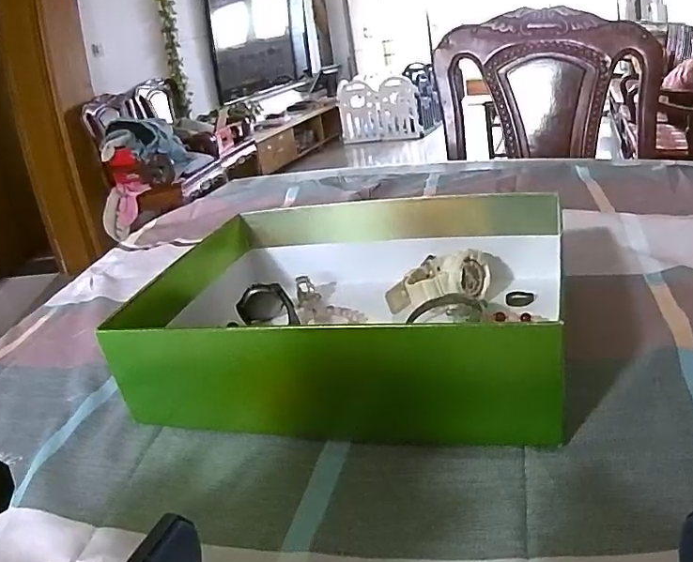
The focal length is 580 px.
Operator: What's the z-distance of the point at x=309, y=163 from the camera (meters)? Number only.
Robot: 4.561
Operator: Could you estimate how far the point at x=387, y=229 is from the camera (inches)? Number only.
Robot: 18.3
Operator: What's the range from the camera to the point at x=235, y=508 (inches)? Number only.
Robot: 11.0
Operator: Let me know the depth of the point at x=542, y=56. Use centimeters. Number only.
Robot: 100.9
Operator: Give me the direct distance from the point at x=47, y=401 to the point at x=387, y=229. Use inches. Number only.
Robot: 12.3
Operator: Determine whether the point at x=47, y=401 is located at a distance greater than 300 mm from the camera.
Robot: Yes.
